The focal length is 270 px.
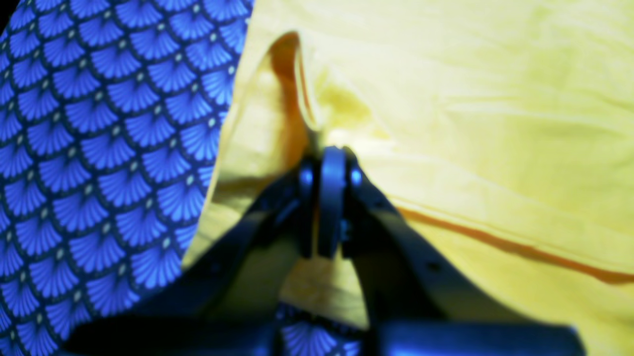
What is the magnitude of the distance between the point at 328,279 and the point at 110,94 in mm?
186

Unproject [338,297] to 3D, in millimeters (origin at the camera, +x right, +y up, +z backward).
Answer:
(9, -67, -152)

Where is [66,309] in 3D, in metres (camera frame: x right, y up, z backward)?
(-0.148, -0.074, -0.152)

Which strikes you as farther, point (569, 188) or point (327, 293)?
point (569, 188)

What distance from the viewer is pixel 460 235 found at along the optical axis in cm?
17.2

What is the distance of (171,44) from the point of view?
18.6cm

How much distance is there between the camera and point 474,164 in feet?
0.599

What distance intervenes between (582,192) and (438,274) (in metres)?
0.198

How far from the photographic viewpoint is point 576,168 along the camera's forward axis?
18.7cm

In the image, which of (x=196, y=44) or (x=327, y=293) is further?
(x=196, y=44)

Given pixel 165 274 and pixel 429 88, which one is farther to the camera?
pixel 429 88

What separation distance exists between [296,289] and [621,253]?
22.0 cm

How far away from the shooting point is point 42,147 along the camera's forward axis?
169 mm

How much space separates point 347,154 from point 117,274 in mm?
154

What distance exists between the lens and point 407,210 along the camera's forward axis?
6.78 inches

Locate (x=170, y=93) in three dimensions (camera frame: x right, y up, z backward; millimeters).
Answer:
(-102, 59, -180)

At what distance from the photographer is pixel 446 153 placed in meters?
0.183

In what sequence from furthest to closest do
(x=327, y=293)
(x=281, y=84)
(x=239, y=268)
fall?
1. (x=281, y=84)
2. (x=327, y=293)
3. (x=239, y=268)

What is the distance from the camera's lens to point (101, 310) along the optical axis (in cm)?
15.2

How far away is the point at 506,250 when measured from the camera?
0.171 metres

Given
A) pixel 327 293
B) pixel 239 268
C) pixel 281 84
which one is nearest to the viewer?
pixel 239 268

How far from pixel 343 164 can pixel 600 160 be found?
0.692ft

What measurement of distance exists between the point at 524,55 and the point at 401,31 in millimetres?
94
